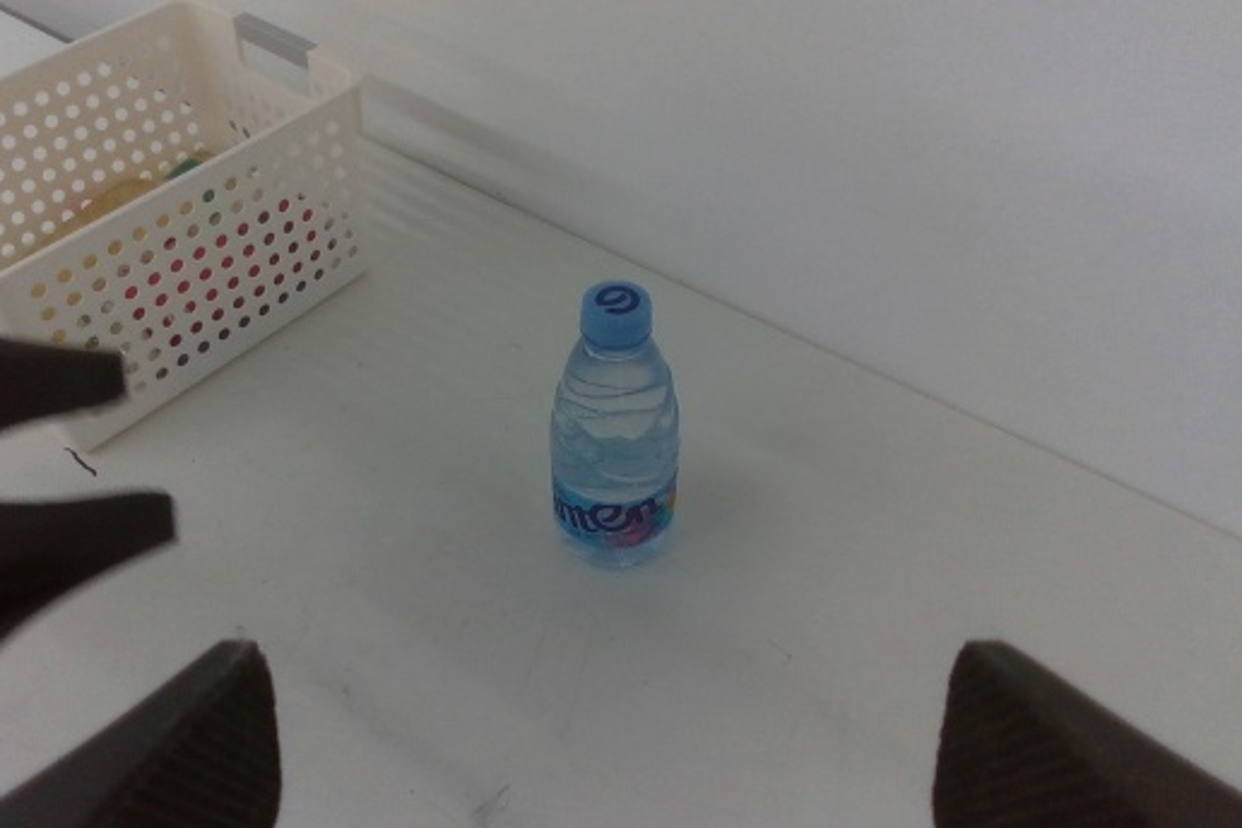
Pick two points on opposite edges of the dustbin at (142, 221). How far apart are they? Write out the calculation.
True size ≈ 21.0 cm
Opposite edges: (37, 63), (231, 356)
Apparent size = √((231 - 37)² + (356 - 63)²) = 351 px
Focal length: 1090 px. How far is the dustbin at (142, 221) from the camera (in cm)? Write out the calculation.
Depth = focal length · true size / apparent size = 1090 · 21.0 / 351 = 65.2 cm
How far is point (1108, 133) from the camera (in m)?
0.507
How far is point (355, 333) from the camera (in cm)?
71.4
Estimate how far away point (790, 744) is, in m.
0.510
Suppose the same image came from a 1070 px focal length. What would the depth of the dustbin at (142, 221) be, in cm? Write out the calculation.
Depth = focal length · true size / apparent size = 1070 · 21.0 / 351 = 64.0 cm
